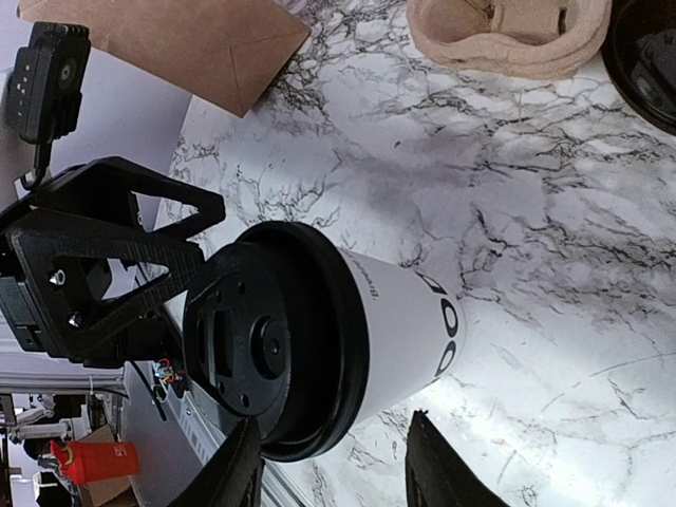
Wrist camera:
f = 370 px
Give me the position of the black lid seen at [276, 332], taking the gripper's closed fingertip point as the reference, in centimeters along the camera axes (x right, y down, z forward).
(-1.6, -2.8, 0.9)

